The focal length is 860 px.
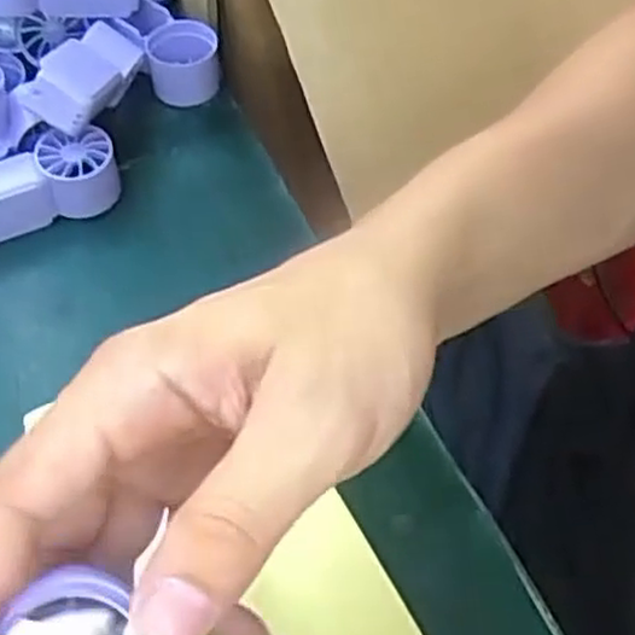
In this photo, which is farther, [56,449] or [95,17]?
[95,17]

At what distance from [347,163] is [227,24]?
11.8 centimetres

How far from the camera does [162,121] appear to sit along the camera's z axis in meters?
0.478

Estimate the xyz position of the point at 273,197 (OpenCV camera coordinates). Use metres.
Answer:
(-0.024, -0.064, 0.451)

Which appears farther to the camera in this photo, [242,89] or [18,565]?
[242,89]

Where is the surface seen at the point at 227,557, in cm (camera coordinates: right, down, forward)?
(-2.0, 5.3, 19.3)

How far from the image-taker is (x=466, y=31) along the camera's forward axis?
0.498 metres

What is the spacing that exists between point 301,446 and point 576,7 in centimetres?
40.7

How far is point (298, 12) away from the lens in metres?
0.420

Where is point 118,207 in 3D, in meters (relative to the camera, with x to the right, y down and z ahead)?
(-0.106, -0.059, 0.451)

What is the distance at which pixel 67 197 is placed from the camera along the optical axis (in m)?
0.430

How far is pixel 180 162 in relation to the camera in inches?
18.40

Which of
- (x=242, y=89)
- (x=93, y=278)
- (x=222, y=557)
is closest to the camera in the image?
(x=222, y=557)

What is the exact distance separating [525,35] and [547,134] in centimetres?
23.3

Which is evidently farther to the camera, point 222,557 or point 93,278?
point 93,278

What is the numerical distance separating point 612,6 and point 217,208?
0.880ft

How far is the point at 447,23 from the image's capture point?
48.8cm

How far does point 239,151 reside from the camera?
0.467 m

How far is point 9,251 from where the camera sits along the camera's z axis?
1.415ft

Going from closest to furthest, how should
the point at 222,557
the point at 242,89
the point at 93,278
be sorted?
1. the point at 222,557
2. the point at 93,278
3. the point at 242,89

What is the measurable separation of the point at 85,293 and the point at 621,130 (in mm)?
262

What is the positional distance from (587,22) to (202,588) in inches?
17.28

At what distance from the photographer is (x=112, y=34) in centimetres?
45.7
